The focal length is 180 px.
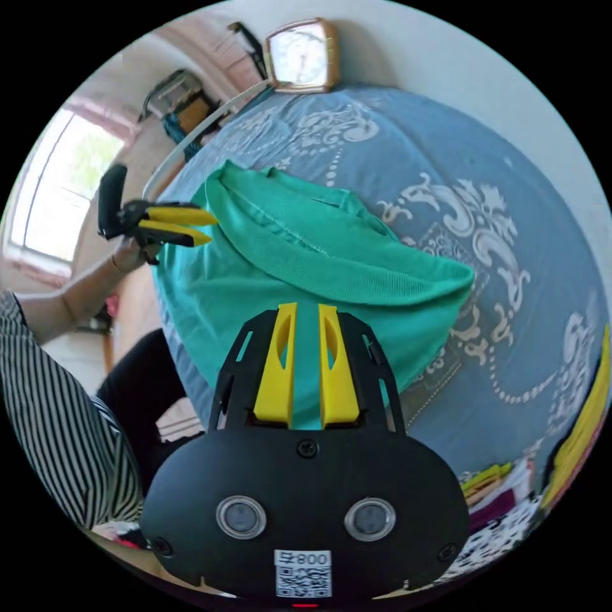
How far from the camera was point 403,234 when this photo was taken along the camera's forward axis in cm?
22.2

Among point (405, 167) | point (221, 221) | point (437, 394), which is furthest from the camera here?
point (221, 221)

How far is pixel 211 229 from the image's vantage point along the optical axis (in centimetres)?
31.6

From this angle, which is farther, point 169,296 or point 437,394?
point 169,296

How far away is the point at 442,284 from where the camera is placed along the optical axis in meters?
0.177

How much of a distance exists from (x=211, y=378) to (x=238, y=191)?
1.261 ft

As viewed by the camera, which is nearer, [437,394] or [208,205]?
[437,394]

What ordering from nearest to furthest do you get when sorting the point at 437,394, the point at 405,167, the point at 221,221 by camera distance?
the point at 437,394 < the point at 405,167 < the point at 221,221

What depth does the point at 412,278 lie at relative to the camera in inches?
7.47

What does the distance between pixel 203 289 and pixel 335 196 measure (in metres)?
0.280

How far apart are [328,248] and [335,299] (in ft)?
0.239

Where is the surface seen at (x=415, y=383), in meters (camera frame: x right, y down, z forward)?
(0.137, 0.093, 0.191)

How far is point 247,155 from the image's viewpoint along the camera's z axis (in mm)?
382

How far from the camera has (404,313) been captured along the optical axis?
195 millimetres

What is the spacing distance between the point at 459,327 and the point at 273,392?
0.242 m

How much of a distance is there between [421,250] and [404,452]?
0.230m

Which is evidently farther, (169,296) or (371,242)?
(169,296)

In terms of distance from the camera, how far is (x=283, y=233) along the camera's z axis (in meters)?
0.272

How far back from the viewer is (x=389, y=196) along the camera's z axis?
23.4 centimetres

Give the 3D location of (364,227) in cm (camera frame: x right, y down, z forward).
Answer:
(7.8, -11.4, 22.3)

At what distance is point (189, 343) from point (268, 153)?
49.0cm

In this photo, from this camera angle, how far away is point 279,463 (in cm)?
4.0

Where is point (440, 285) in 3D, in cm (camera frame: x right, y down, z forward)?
(15.9, -2.9, 17.7)
